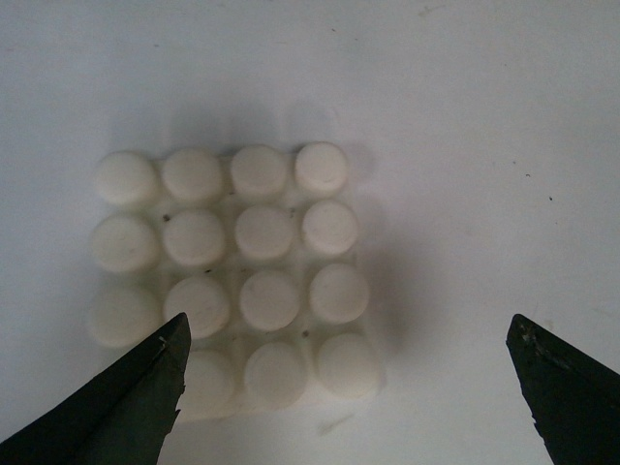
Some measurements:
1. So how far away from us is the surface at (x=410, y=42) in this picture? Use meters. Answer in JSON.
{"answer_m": 0.261}
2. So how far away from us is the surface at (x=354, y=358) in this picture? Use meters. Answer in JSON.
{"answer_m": 0.168}
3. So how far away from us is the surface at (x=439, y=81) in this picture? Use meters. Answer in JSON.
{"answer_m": 0.250}
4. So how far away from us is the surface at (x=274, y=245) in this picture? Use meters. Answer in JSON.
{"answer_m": 0.182}
